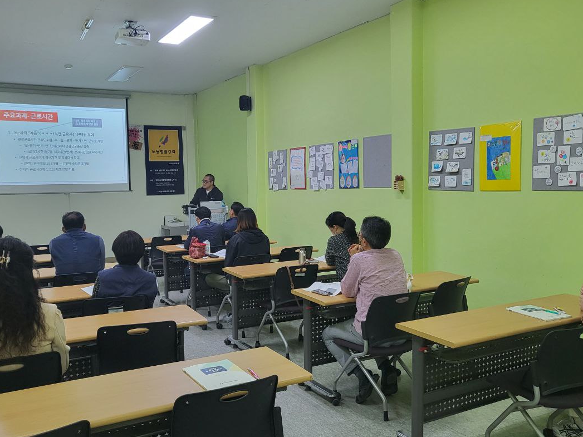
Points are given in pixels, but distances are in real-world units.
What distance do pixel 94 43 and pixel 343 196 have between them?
3.60 metres

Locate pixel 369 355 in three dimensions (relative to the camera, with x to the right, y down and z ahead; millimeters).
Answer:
(490, 860, 3200)

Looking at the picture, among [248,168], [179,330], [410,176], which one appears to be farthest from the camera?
[248,168]

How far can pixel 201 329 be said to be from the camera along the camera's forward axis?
5.16 m

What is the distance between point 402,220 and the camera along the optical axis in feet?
17.1

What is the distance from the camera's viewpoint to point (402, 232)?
5.18 metres

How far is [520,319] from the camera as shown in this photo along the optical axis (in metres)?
2.81

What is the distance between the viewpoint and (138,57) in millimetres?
7147

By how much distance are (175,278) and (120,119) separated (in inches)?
170

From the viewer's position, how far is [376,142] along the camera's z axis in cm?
562

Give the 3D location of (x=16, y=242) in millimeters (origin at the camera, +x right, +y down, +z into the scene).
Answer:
(-1177, 105, 2196)

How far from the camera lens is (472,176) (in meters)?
4.56

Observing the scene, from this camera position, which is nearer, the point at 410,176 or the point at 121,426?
the point at 121,426

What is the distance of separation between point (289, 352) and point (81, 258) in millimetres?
2025

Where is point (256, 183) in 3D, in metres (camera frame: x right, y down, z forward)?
(-0.54, -0.54, 7.93)

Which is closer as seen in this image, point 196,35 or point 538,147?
point 538,147

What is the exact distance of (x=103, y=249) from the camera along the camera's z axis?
475cm

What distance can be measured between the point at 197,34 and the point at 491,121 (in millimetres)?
3541

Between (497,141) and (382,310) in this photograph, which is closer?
(382,310)

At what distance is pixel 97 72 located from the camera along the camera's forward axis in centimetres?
802

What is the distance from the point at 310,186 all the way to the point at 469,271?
2.72 m

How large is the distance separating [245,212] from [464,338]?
3.12m

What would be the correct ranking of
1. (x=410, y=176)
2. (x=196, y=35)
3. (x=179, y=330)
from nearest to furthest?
(x=179, y=330)
(x=410, y=176)
(x=196, y=35)
